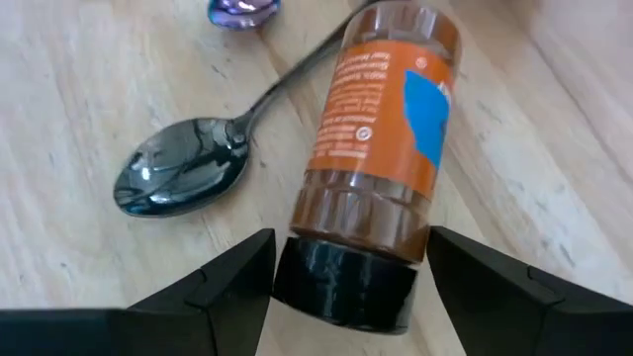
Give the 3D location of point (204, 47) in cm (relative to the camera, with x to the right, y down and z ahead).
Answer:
(-5.4, -6.3, 15.0)

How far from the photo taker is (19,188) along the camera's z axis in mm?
132

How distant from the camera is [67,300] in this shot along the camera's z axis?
12.2 cm

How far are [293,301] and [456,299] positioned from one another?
4.5cm

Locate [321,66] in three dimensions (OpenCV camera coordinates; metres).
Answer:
(0.001, -0.053, 0.148)

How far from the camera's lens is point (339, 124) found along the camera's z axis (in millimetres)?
98

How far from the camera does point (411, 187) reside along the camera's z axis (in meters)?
0.091

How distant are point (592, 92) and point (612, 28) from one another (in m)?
0.039

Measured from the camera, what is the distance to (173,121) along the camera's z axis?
0.141 metres

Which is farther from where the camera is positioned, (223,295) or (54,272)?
(54,272)

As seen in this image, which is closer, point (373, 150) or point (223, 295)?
point (223, 295)

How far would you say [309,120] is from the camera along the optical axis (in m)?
0.142

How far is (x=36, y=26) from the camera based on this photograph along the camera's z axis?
151 millimetres

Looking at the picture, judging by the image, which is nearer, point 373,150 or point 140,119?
point 373,150

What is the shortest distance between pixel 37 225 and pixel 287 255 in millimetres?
111

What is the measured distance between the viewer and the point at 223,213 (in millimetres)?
132

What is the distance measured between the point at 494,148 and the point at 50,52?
8.15 inches

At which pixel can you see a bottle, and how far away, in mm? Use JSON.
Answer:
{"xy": [376, 157], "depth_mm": 91}
